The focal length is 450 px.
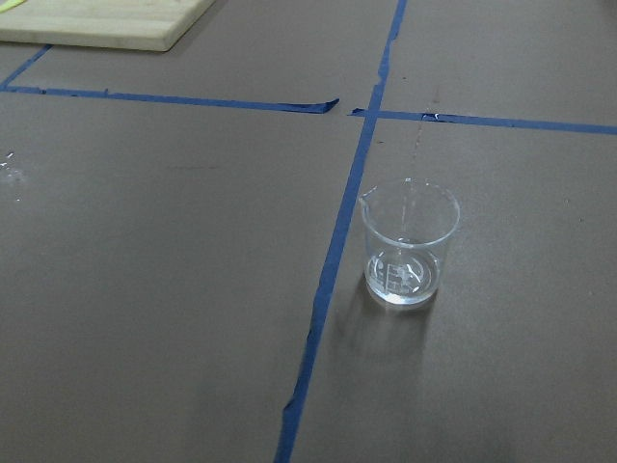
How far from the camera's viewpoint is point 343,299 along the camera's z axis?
0.873 feet

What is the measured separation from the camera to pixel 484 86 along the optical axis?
0.40 m

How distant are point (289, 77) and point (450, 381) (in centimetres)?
31.6

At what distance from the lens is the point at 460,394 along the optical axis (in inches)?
8.86

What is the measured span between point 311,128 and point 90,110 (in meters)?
0.22

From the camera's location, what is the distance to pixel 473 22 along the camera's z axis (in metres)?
0.47

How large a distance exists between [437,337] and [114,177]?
272 millimetres

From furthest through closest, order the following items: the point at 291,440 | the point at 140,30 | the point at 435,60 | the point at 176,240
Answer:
1. the point at 140,30
2. the point at 435,60
3. the point at 176,240
4. the point at 291,440

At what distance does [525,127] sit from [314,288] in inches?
8.69

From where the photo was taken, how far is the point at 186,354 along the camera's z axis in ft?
0.83

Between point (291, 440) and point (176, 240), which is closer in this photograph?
point (291, 440)

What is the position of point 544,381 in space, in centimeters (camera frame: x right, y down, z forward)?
(11.9, 7.7, 22.6)

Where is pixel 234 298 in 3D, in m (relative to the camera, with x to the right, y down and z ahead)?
(-0.046, 0.042, 0.273)

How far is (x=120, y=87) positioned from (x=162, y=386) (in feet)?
1.07

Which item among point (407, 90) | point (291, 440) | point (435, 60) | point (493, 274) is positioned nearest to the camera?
point (291, 440)

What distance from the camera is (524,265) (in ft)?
0.89

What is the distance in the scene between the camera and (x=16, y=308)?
0.926 ft

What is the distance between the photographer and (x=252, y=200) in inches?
12.86

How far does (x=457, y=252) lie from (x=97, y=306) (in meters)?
0.23

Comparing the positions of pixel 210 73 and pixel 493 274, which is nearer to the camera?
pixel 493 274

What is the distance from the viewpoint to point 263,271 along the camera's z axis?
28.4 cm

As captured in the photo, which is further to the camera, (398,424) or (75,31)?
(75,31)

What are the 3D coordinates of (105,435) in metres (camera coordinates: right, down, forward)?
(-0.104, 0.105, 0.226)
